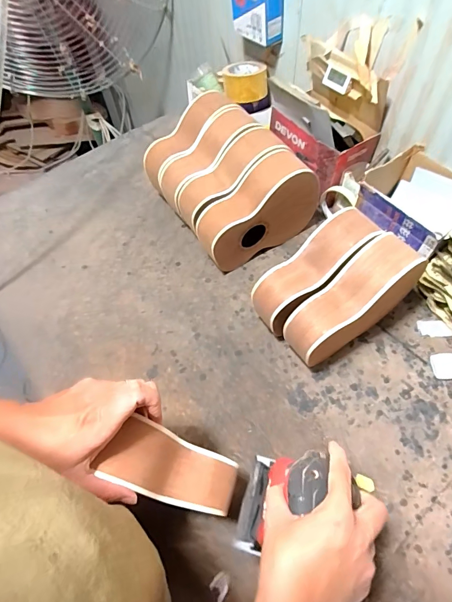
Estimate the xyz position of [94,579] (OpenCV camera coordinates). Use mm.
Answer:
(-71, 151, 194)

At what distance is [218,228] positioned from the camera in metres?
0.607

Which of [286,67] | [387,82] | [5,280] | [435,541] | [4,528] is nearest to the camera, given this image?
[4,528]

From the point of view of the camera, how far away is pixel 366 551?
286 mm

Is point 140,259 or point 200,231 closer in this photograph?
point 200,231

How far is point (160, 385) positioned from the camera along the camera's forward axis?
23.93 inches

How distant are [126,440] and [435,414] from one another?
18.52 inches

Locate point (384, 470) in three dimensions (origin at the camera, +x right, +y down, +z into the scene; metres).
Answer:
(0.235, 0.252, 0.510)

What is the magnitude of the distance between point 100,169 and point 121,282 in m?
0.343

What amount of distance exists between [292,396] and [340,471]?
0.801 feet

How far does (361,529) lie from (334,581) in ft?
0.151

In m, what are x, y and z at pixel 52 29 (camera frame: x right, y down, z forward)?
(-0.475, -0.748, 1.010)

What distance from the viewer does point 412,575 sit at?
1.457ft

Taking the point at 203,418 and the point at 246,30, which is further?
the point at 246,30

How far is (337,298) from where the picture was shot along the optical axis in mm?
520

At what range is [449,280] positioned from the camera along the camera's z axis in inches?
23.00

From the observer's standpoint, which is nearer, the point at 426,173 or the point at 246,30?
the point at 426,173

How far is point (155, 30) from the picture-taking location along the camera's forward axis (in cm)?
105.5

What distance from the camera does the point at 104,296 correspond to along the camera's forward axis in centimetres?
69.8

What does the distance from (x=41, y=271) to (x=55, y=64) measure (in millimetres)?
744

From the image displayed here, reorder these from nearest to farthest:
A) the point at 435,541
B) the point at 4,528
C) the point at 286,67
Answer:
the point at 4,528 < the point at 435,541 < the point at 286,67

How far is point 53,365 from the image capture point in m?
0.645

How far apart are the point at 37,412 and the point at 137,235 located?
1.605ft
